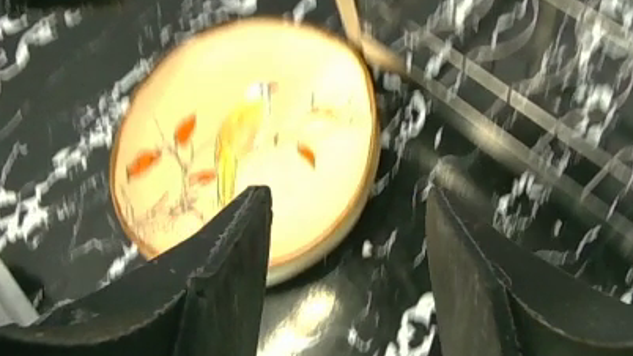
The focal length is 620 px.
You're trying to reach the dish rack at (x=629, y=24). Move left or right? Right, that's it.
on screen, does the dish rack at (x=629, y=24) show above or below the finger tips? The dish rack at (x=629, y=24) appears above the finger tips in the photo.
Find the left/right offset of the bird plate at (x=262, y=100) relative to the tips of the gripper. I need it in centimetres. From here, 6.7 centimeters to the left.
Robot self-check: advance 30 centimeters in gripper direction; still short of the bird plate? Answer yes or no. No
